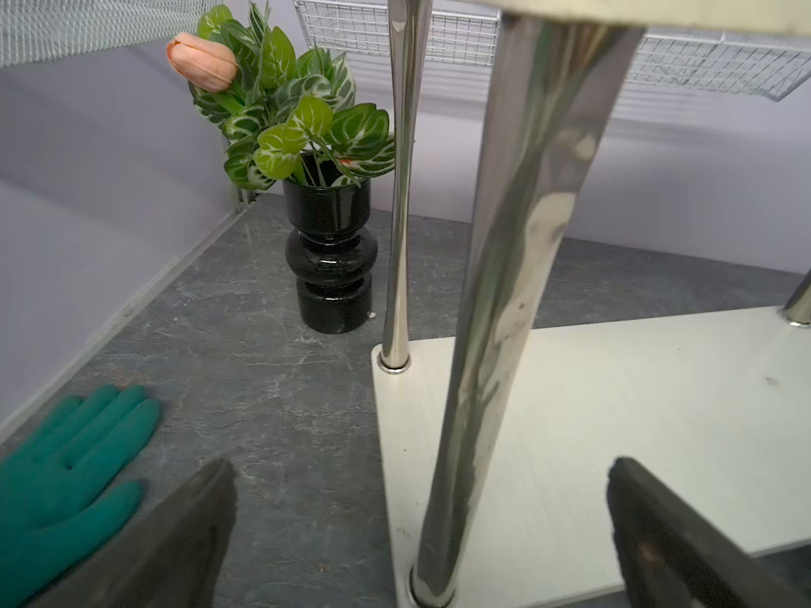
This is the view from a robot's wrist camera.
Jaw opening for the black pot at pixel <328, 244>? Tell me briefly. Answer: It's about 9.8 centimeters across.
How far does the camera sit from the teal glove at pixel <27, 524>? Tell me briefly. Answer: That's 27.0 centimeters.
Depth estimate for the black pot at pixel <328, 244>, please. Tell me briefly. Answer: Estimated at 39.8 centimeters.
